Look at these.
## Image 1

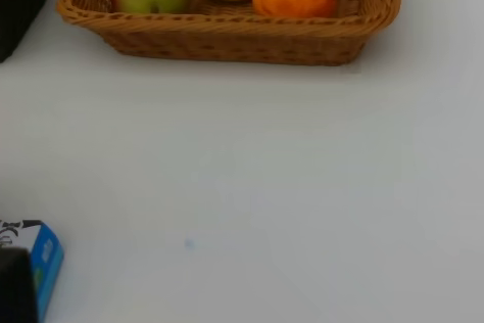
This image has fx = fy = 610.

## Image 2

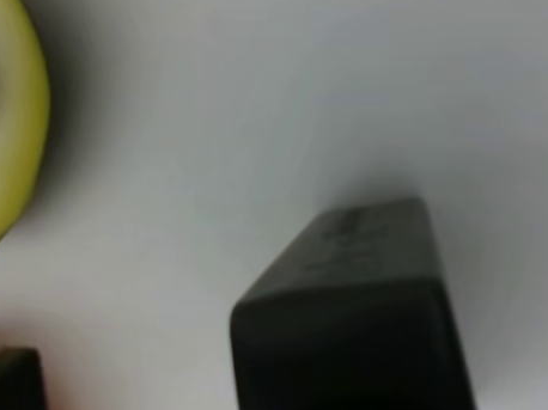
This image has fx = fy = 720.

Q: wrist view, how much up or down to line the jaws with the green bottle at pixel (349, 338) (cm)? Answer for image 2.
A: up by 1.7
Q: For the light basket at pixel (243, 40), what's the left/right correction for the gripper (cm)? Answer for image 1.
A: left by 1.9
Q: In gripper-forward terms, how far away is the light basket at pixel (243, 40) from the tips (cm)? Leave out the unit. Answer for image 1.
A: 41.2
